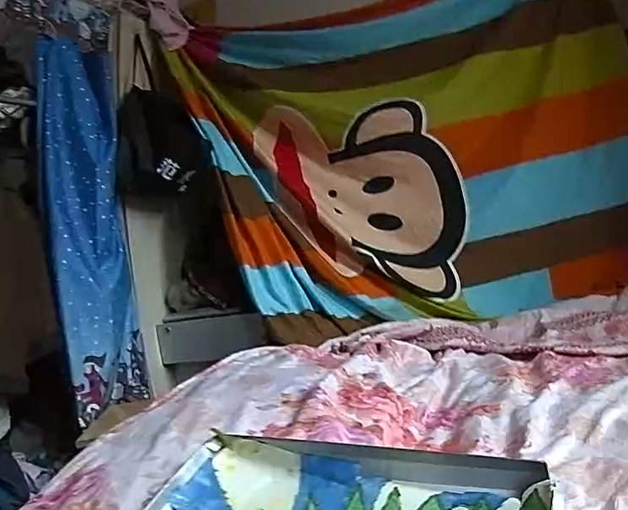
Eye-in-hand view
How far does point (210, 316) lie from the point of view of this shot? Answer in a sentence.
Relative to the camera, point (210, 316) sits at a depth of 58.4in.
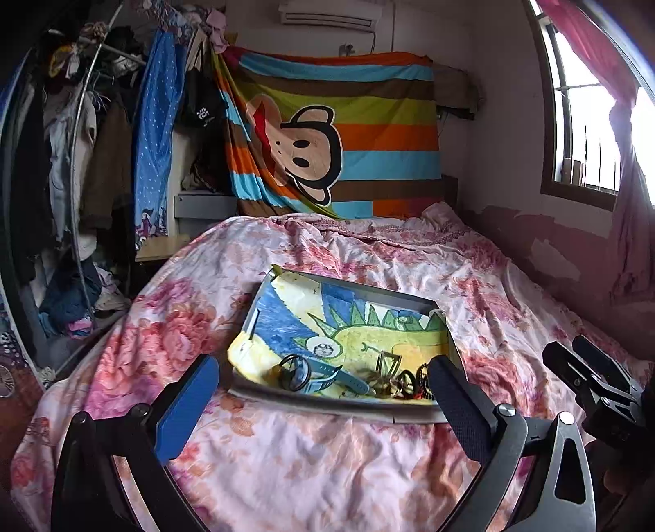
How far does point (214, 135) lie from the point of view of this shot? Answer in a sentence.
Relative to the camera, point (214, 135) sits at a depth of 44.7in.
